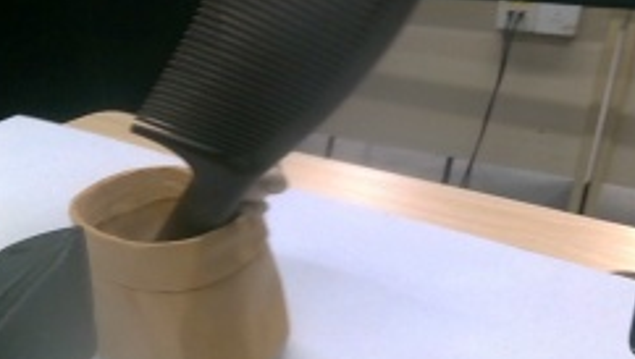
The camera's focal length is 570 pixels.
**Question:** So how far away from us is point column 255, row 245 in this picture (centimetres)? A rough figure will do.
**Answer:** About 22 cm from the camera.

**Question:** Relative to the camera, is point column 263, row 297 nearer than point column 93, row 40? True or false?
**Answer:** true

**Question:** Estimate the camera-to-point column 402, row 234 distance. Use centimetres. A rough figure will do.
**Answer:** Around 35 cm.

